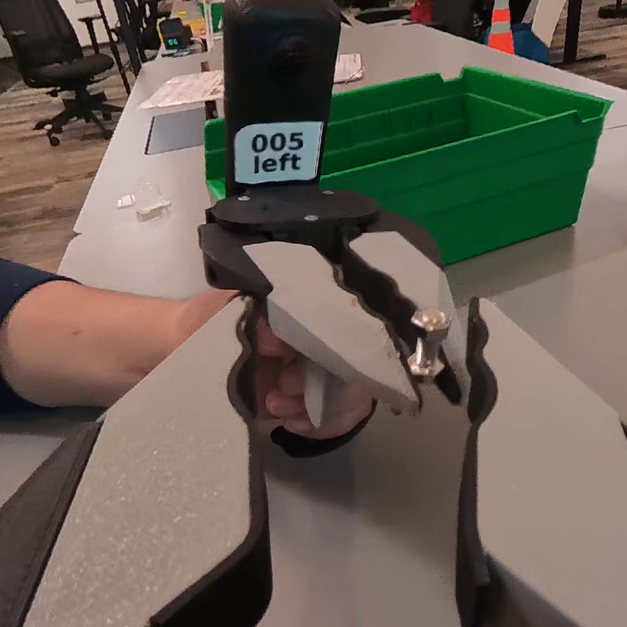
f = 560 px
<question>Depth-wise, which is further back, the spot at (109, 107) or the spot at (343, 507)?</question>
<answer>the spot at (109, 107)</answer>
<question>More than 52 centimetres between the camera and the spot at (51, 336)?</question>
<answer>no</answer>
<question>Say which is more distant from the camera: the spot at (507, 401) or the spot at (355, 83).</question>
<answer>the spot at (355, 83)</answer>
